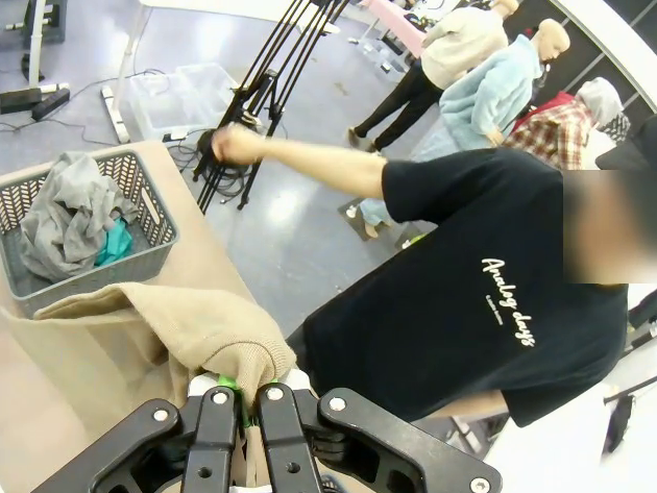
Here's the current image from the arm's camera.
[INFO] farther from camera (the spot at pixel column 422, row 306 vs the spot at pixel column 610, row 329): The spot at pixel column 422, row 306.
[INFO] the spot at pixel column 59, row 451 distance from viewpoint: 418 millimeters.
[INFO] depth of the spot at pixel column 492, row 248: 441 millimeters.
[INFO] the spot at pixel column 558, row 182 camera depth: 391 millimeters.
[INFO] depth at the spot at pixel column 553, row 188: 394 millimeters.
